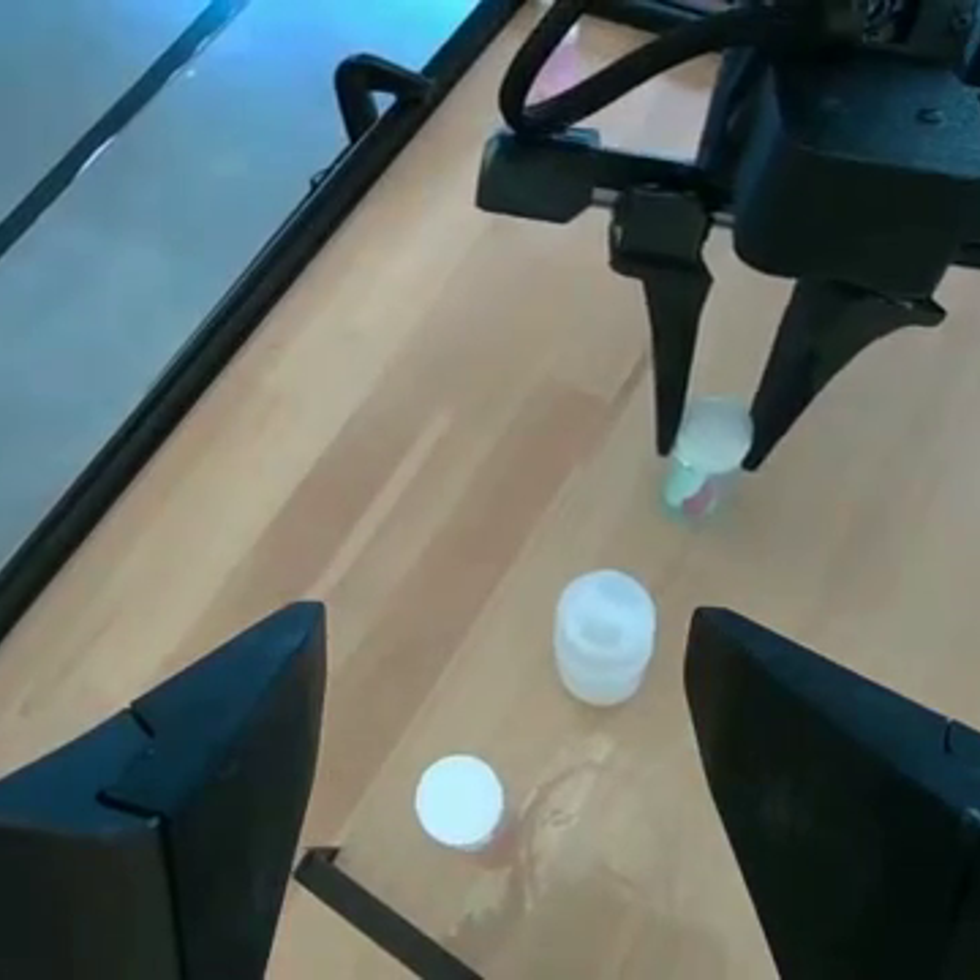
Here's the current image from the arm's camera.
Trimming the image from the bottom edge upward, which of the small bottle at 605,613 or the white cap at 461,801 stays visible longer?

the small bottle

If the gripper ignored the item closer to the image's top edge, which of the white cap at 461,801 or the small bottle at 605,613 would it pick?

the white cap

